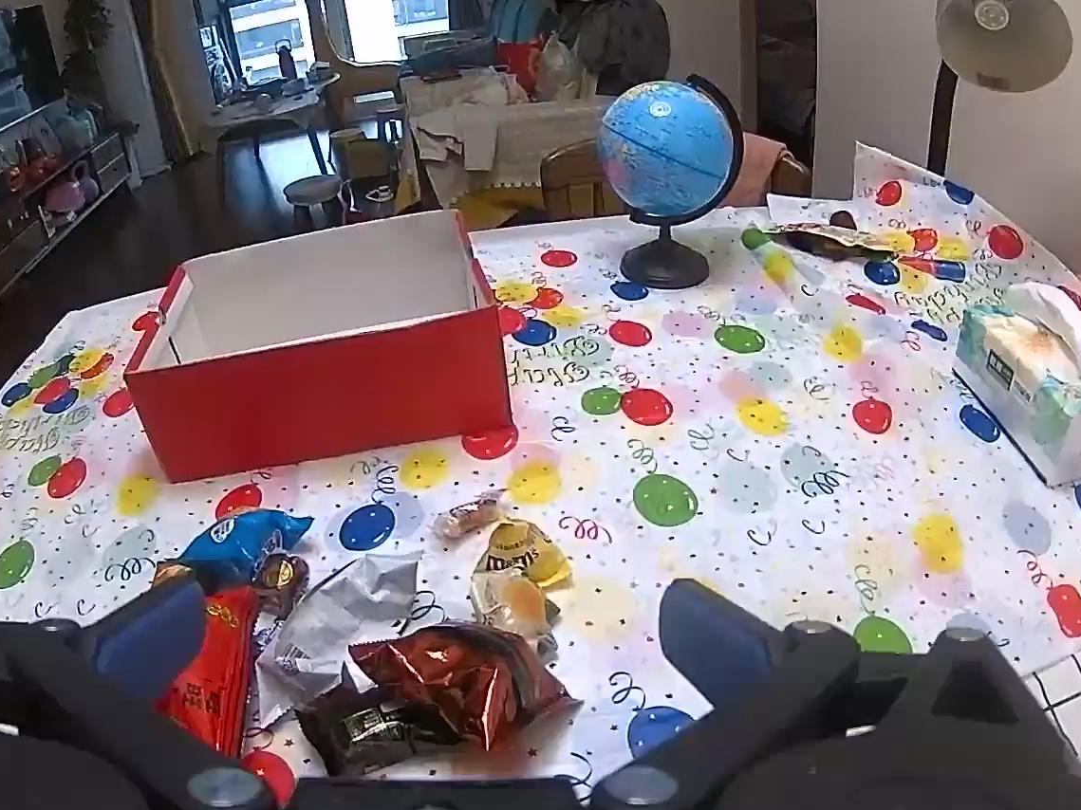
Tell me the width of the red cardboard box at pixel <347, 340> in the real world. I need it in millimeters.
279 mm
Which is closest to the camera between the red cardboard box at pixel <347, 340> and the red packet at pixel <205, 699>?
The red packet
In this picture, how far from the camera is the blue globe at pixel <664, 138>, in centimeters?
61.2 cm
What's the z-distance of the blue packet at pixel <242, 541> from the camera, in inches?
17.1 in
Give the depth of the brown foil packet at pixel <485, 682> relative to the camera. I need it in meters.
0.312 m
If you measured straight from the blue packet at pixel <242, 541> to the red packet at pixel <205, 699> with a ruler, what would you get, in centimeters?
11.9 cm
